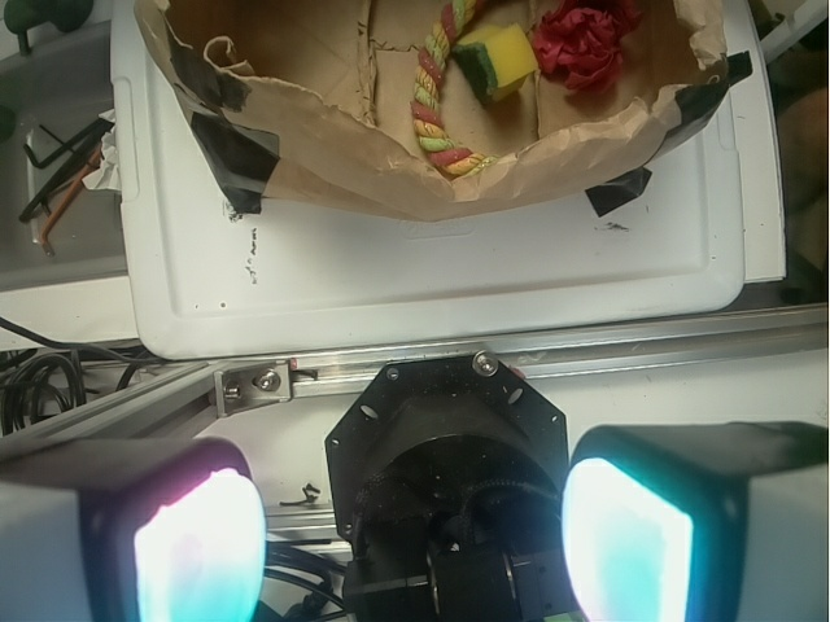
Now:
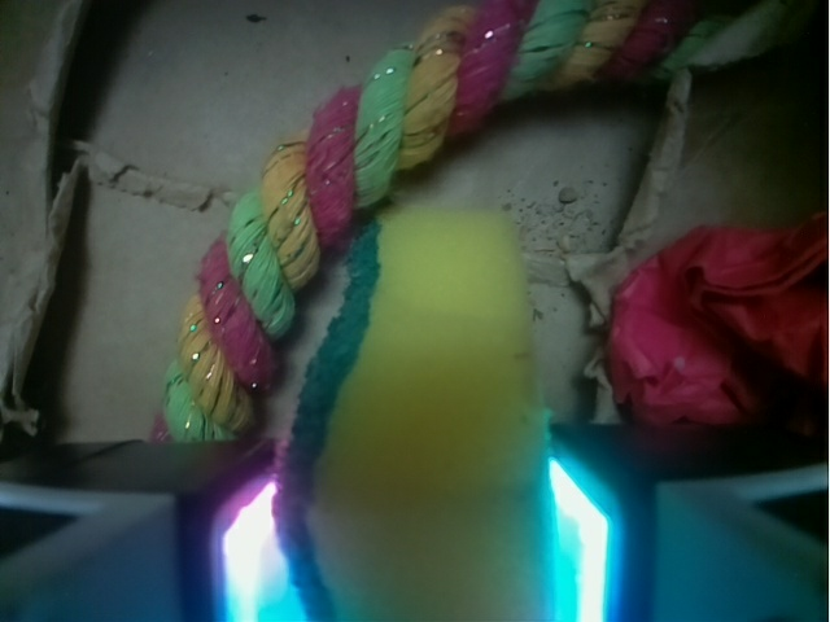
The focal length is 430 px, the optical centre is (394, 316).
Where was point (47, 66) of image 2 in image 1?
[361, 20]
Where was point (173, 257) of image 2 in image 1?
[406, 68]
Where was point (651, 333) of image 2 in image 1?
[541, 43]
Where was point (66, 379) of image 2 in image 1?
[380, 110]
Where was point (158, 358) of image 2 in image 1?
[407, 97]
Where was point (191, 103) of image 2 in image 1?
[401, 25]
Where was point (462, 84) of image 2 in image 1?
out of view
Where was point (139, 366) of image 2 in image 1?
[402, 101]
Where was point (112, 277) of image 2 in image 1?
[388, 78]
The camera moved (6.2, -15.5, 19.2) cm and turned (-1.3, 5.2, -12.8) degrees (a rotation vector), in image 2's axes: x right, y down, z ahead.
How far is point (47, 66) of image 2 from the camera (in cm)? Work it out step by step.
Same point in image 1: (361, 20)
Lens distortion: too large to triangulate
Estimated depth ≈ 7.0 cm
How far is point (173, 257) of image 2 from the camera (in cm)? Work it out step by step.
Same point in image 1: (406, 68)
Lens distortion: small
Without the rotation = (406, 68) rotated by (1.3, -5.2, 12.8) degrees = (423, 61)
Parallax in x = 423 - 173 = 250 px
Pixels from centre = 423 - 394 = 29 px
Depth = (focal length * move right - pixels from centre * move ahead) / parallax = (430 * 6.2 - 29 * 19.2) / 250 = (2666 - 556.8) / 250 = 2109.2 / 250 = 8.4 cm
